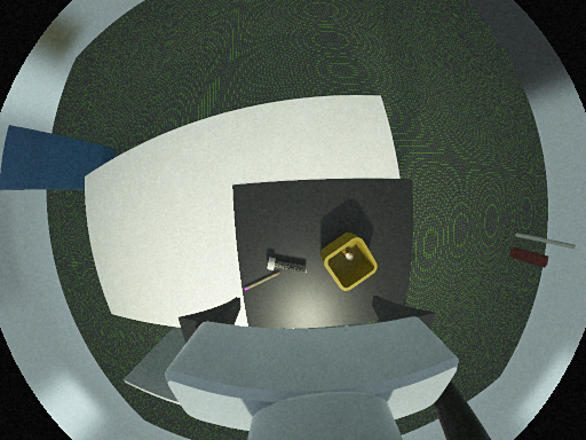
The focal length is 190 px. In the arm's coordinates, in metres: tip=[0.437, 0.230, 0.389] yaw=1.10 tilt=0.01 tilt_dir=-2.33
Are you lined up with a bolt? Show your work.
Bolt: at (284, 265)
Where the gripper would land: (301, 235)
Offset right in the picture ≈ -0.041 m
Offset up in the picture ≈ -0.070 m
Picture right, in the arm's axes = (cos(yaw), sin(yaw)) = (cos(1.10), sin(1.10)) = (0.454, 0.891)
Picture up, in the arm's axes = (-sin(yaw), cos(yaw)) = (-0.891, 0.454)
Move = offset right × picture right + offset up × picture up = -0.041 × (0.454, 0.891) + (-0.070) × (-0.891, 0.454) = (0.044, -0.068) m
Target = tip + move = (0.437, 0.230) + (0.044, -0.068) = (0.481, 0.162) m
Length of the move = √(0.044² + (-0.068)²) = 0.081 m
Lined up (within 0.02 m)? 0.081 ≥ 0.02, so no
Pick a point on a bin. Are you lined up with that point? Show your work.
Bin: at (345, 266)
Where the gripper would land: (301, 235)
Offset right in the picture ≈ 0.112 m
Offset up in the picture ≈ -0.080 m
Picture right, in the arm's axes = (cos(yaw), sin(yaw)) = (cos(1.10), sin(1.10)) = (0.454, 0.891)
Picture up, in the arm's axes = (-sin(yaw), cos(yaw)) = (-0.891, 0.454)
Move = offset right × picture right + offset up × picture up = 0.112 × (0.454, 0.891) + (-0.080) × (-0.891, 0.454) = (0.122, 0.063) m
Target = tip + move = (0.437, 0.230) + (0.122, 0.063) = (0.559, 0.293) m
Length of the move = √(0.122² + 0.063²) = 0.137 m
Lined up (within 0.02 m)? 0.137 ≥ 0.02, so no
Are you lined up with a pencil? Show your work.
Pencil: at (261, 281)
Where the gripper would land: (301, 235)
Offset right in the picture ≈ -0.101 m
Offset up in the picture ≈ -0.120 m
Picture right, in the arm's axes = (cos(yaw), sin(yaw)) = (cos(1.10), sin(1.10)) = (0.454, 0.891)
Picture up, in the arm's axes = (-sin(yaw), cos(yaw)) = (-0.891, 0.454)
Move = offset right × picture right + offset up × picture up = -0.101 × (0.454, 0.891) + (-0.120) × (-0.891, 0.454) = (0.061, -0.144) m
Target = tip + move = (0.437, 0.230) + (0.061, -0.144) = (0.498, 0.086) m
Length of the move = √(0.061² + (-0.144)²) = 0.156 m
Lined up (within 0.02 m)? 0.156 ≥ 0.02, so no
